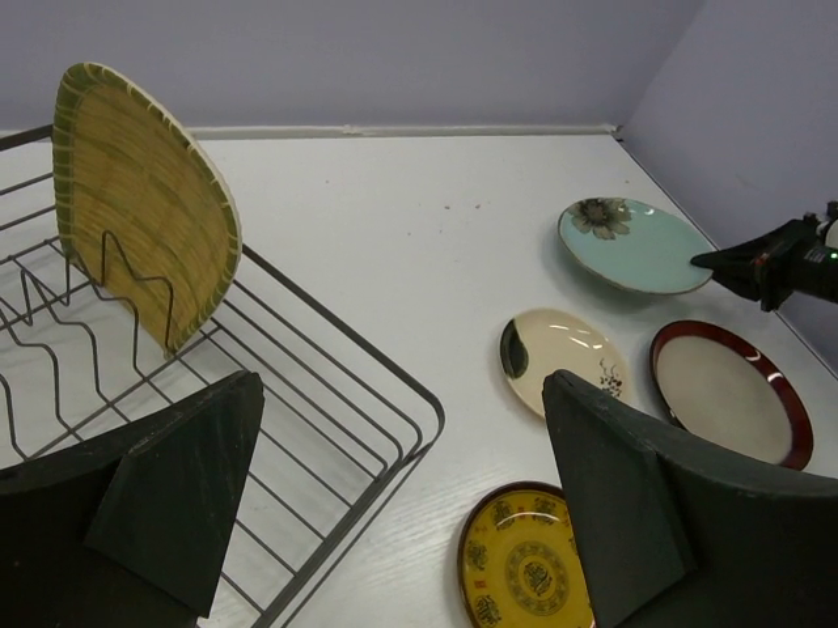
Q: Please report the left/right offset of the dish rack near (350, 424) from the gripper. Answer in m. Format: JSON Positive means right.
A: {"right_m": -0.057}
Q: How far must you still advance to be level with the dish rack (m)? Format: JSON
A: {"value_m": 0.129}
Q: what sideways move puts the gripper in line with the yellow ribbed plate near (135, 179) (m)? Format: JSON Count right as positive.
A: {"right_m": -0.197}
